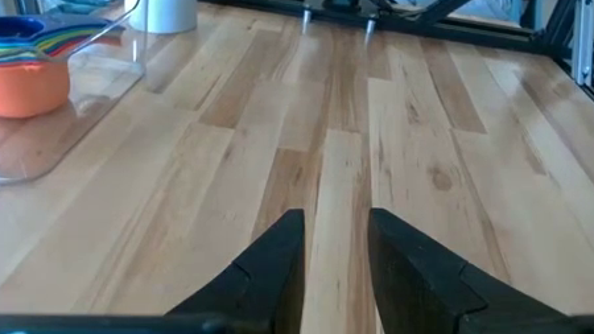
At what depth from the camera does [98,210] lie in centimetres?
31.0

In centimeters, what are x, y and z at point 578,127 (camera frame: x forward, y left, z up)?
(50.8, -34.1, 4.8)

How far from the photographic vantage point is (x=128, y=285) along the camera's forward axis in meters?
0.263

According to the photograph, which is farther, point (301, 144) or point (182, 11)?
point (182, 11)

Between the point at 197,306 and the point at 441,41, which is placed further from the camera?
the point at 441,41

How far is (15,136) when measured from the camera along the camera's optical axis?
367 mm

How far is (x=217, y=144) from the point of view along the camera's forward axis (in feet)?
1.290

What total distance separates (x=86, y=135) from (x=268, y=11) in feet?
1.456

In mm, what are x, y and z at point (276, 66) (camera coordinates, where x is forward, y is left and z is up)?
(545, 26, 128)

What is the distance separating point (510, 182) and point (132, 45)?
46.8cm

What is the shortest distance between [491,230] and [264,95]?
27.0 centimetres

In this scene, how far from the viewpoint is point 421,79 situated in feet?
1.864

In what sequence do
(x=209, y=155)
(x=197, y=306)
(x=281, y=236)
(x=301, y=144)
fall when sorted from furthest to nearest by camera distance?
(x=301, y=144) → (x=209, y=155) → (x=281, y=236) → (x=197, y=306)

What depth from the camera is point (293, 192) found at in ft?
1.153

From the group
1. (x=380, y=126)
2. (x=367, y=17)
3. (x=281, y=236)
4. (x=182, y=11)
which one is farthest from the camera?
(x=367, y=17)

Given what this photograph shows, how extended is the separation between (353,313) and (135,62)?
0.395 m

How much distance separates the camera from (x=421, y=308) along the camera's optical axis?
7.2 centimetres

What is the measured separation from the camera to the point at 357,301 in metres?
0.272

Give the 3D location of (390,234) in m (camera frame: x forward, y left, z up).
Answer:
(0.089, -0.019, -0.014)

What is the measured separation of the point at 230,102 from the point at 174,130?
0.078 metres

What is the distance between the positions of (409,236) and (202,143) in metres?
0.326

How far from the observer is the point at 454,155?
1.396 ft

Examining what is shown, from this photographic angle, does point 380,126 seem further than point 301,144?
Yes
